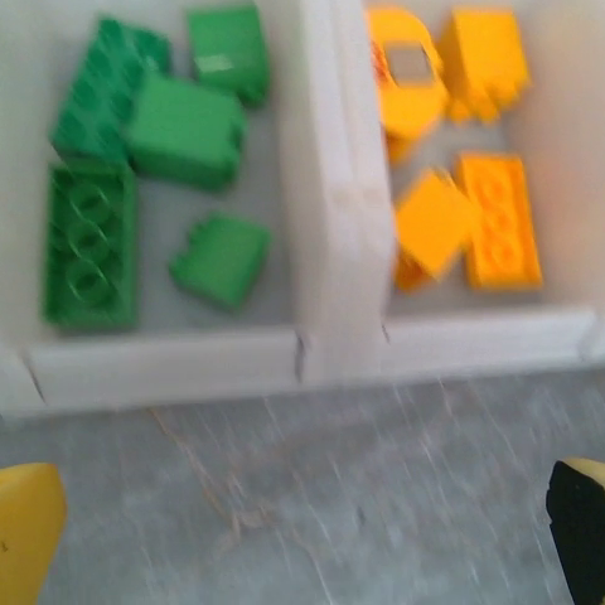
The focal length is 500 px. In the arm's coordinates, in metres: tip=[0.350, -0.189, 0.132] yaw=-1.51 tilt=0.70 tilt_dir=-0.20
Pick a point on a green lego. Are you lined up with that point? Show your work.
Green lego: pixel (219, 265)
Going straight down, the gripper lands at: (244, 448)
Offset right in the image ≈ -0.013 m
Offset up in the image ≈ 0.071 m
Image right, in the arm's axes = (cos(yaw), sin(yaw)) = (cos(-1.51), sin(-1.51)) = (0.061, -0.998)
Image up, in the arm's axes = (-sin(yaw), cos(yaw)) = (0.998, 0.061)
Move = offset right × image right + offset up × image up = -0.013 × (0.061, -0.998) + 0.071 × (0.998, 0.061) = (0.070, 0.017) m
Target = tip + move = (0.350, -0.189) + (0.070, 0.017) = (0.420, -0.172) m
Distance to move = √(0.070² + 0.017²) = 0.072 m
Lined up (within 0.02 m)? 0.072 ≥ 0.02, so no
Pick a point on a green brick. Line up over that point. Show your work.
Green brick: pixel (125, 51)
Going straight down, the gripper lands at: (244, 448)
Offset right in the image ≈ -0.055 m
Offset up in the image ≈ 0.167 m
Image right, in the arm's axes = (cos(yaw), sin(yaw)) = (cos(-1.51), sin(-1.51)) = (0.061, -0.998)
Image up, in the arm's axes = (-sin(yaw), cos(yaw)) = (0.998, 0.061)
Move = offset right × image right + offset up × image up = -0.055 × (0.061, -0.998) + 0.167 × (0.998, 0.061) = (0.163, 0.065) m
Target = tip + move = (0.350, -0.189) + (0.163, 0.065) = (0.513, -0.124) m
Distance to move = √(0.163² + 0.065²) = 0.175 m
Lined up before moving (within 0.02 m)? 0.175 ≥ 0.02, so no
